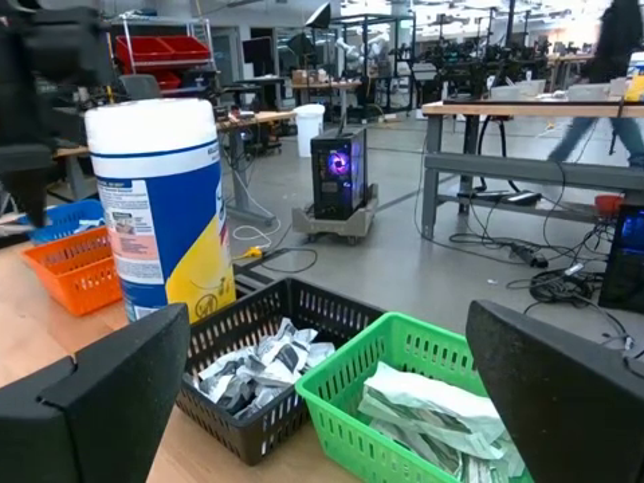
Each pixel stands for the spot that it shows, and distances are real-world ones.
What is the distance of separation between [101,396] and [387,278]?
2.31 m

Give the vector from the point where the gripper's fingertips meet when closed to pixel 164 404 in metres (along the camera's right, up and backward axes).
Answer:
(-0.034, -0.015, 0.022)

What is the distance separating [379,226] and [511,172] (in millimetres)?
1163

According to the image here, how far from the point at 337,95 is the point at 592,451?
5004 mm

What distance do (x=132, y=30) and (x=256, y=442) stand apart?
14.983 feet

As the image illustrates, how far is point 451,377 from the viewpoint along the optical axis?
0.31 m

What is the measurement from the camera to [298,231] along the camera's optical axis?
281.0 centimetres

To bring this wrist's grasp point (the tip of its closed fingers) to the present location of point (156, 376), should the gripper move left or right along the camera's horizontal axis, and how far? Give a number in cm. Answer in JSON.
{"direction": "left", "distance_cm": 3.4}

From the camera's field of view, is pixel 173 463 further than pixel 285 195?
No

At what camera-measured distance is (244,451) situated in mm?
260

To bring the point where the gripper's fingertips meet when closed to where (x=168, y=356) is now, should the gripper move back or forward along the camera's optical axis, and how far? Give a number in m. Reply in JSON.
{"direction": "back", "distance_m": 0.021}

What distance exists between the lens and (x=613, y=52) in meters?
2.30

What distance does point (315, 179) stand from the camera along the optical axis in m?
2.52

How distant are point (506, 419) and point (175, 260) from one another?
30.8 cm

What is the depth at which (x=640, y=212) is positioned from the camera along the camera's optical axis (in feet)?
5.77

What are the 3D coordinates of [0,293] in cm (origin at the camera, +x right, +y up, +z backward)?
(-39.3, -6.3, -49.4)

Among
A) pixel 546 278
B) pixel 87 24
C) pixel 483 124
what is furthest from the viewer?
pixel 483 124

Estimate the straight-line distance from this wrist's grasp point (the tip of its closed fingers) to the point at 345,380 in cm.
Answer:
20.4

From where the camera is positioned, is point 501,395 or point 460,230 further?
point 460,230

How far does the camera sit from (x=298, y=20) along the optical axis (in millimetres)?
4654

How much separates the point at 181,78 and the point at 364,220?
8.545 ft

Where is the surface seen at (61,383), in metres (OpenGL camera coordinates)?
(-0.039, -0.021, -0.061)

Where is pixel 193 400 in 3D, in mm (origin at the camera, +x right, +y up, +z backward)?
(-86, -107, -284)

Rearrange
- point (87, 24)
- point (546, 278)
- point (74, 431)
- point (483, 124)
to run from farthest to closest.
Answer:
point (483, 124) → point (546, 278) → point (87, 24) → point (74, 431)

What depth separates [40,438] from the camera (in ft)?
0.17

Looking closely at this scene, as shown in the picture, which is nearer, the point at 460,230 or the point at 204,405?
the point at 204,405

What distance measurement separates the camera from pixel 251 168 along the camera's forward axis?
419.6cm
